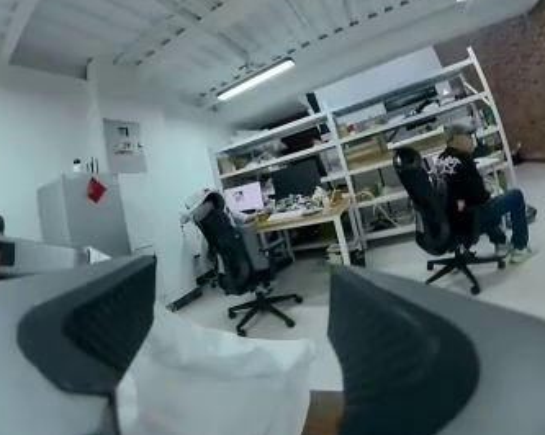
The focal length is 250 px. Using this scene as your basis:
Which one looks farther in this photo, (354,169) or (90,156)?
(354,169)

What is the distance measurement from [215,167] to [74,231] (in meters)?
2.023

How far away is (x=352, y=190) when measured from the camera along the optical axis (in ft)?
8.478

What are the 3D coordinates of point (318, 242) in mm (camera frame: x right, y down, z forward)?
(515, 293, 2827)

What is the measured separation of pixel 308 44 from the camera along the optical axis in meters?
2.719

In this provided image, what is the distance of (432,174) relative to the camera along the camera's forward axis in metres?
1.407

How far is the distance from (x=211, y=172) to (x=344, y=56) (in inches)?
98.05

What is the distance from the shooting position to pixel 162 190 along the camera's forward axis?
96.13 inches

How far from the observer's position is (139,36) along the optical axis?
175.0cm

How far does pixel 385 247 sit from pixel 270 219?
48.87 inches

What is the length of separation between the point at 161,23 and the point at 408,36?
10.242 ft

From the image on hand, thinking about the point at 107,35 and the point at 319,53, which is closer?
the point at 107,35

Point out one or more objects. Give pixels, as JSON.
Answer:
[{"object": "bunched pillowcase", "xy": [210, 414]}]

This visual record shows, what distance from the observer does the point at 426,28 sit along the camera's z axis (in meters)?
2.355

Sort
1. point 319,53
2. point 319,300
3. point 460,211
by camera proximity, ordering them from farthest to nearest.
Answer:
point 319,53
point 319,300
point 460,211

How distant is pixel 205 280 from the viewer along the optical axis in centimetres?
277.4

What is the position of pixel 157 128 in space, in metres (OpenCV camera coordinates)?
(-1.329, -0.983, 2.483)

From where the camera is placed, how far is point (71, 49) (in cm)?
155.1
